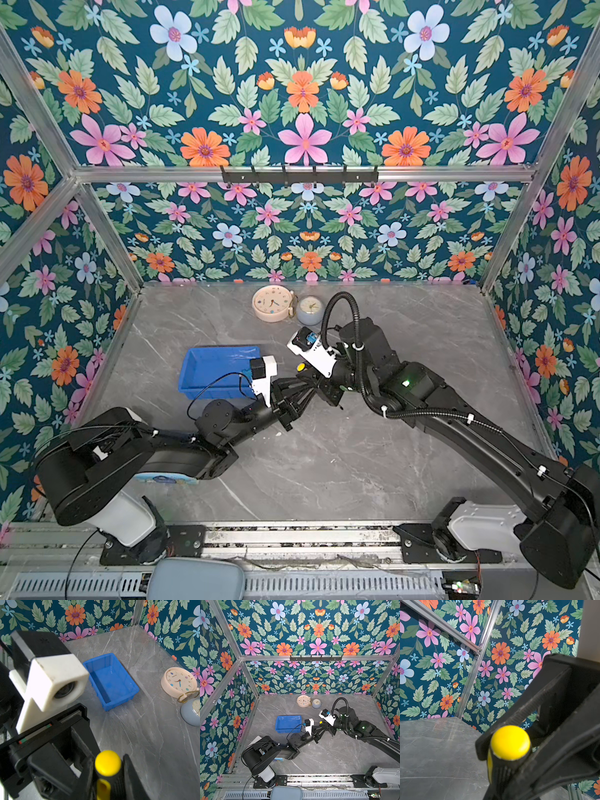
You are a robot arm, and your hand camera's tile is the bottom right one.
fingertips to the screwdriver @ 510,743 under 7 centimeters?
Yep.
